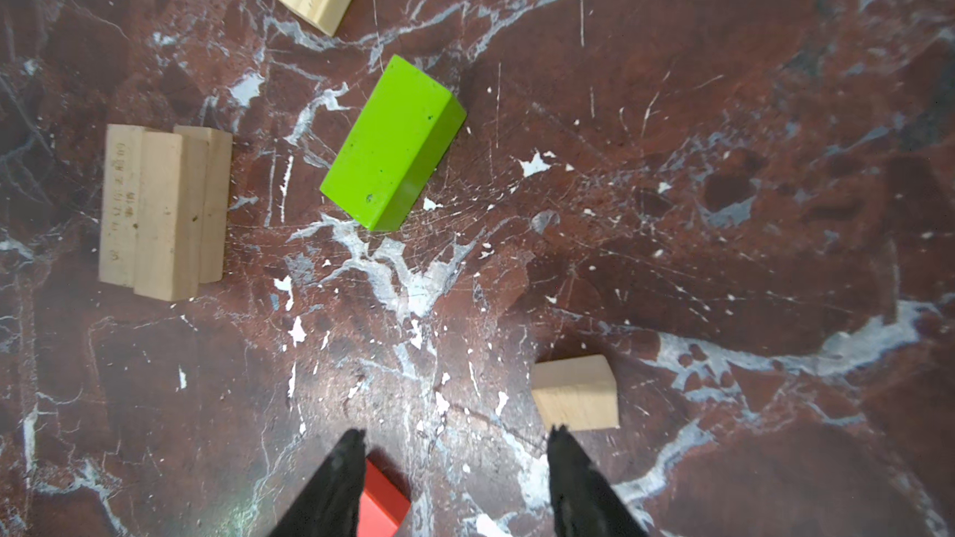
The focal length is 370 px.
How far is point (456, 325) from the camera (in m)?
0.173
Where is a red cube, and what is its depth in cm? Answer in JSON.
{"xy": [380, 508], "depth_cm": 16.8}
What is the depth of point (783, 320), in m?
0.141
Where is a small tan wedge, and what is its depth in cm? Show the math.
Pixel: (574, 393)
Edge pixels: (532, 397), (617, 390)
Size in pixels = sqrt((617 - 532)**2 + (397 - 390)**2) = 85 px
Physical size ~ 3.0 cm
Distance from the camera = focal length * physical size / size in pixels = 370 * 3.0 / 85 = 13.1 cm
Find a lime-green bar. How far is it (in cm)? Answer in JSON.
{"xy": [394, 142], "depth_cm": 14.9}
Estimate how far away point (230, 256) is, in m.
0.206
